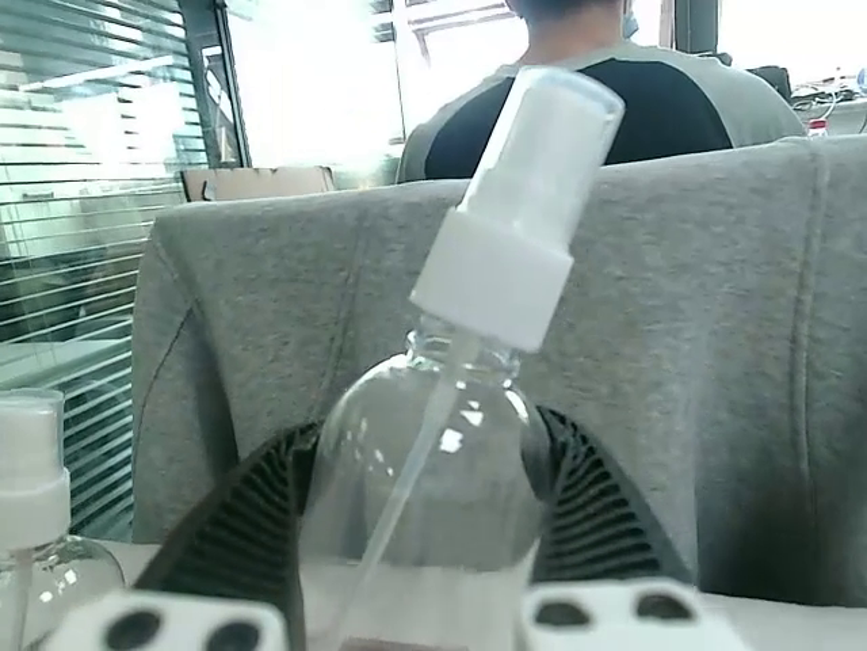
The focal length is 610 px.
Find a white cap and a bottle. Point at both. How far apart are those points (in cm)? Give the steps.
White cap: at (497, 265), depth: about 9.3 cm
Bottle: at (56, 570), depth: about 17.9 cm
Gap across the image: about 14.7 cm
Depth gap = 17.9 - 9.3 = 8.6 cm
Straight-line distance = sqrt(gap across the image^2 + depth gap^2) = sqrt(14.7^2 + 8.6^2) = 17.0 cm
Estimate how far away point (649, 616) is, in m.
0.070
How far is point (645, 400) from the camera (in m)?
0.264
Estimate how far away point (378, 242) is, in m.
0.296
